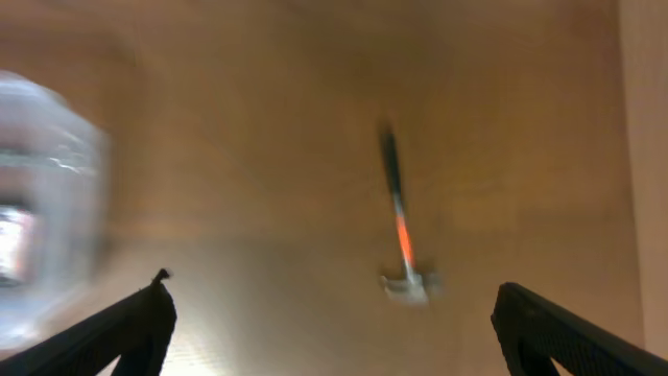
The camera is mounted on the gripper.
### When you look at this photo, can you tell me which of the two, the point at (328, 304) or the point at (511, 310), is positioned farther away from the camera that took it? Answer in a sentence.
The point at (328, 304) is more distant.

### How far is the point at (106, 102) to the point at (511, 310), in mm? No need to be exact. Tell me briefly.
Looks like 380 mm.

### Of the point at (534, 262) and the point at (106, 102), which one is farther from the camera? Answer in a sentence.
The point at (534, 262) is further.

### How far is the point at (538, 316) from me, looking through this camera, in mm? No need to be exact. Answer in a sentence.
The point at (538, 316) sits about 76 mm away.

### please estimate depth for the point at (573, 27)
Use mm. No need to be exact. Tell me briefly.
429 mm from the camera.

### Estimate depth: the point at (429, 95). Use mm. No need to be exact. Tell me briefly.
391 mm.

### Estimate, in the real 3D scene, the distance from the point at (534, 262) to the point at (328, 304). Use mm. No need to be exact. Tell me briefly.
About 256 mm.

